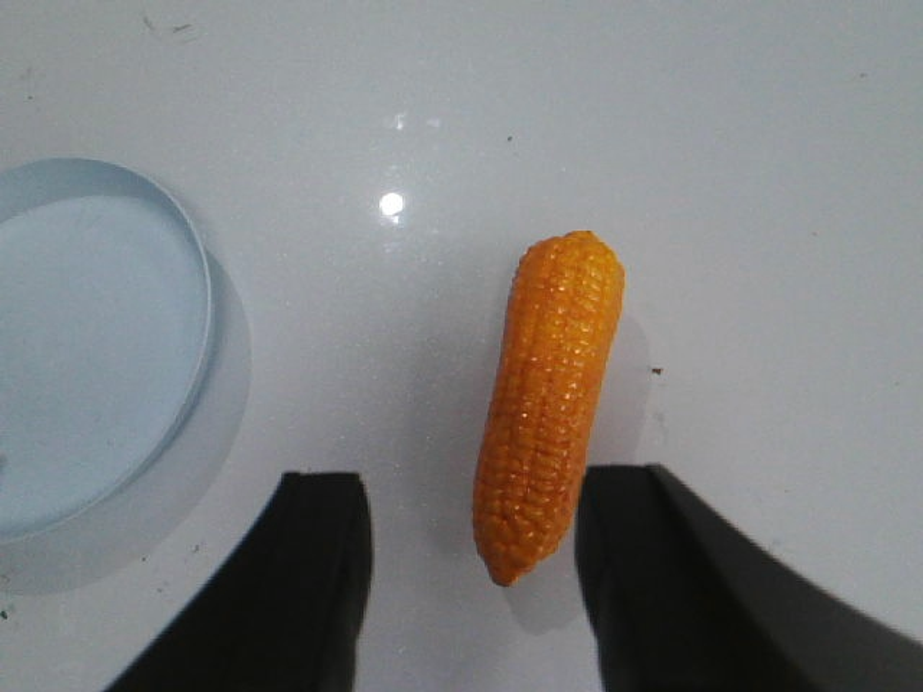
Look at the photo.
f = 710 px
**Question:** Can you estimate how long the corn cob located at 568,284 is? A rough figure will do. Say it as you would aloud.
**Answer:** five inches

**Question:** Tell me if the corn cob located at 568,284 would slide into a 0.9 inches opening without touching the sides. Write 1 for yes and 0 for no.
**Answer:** 0

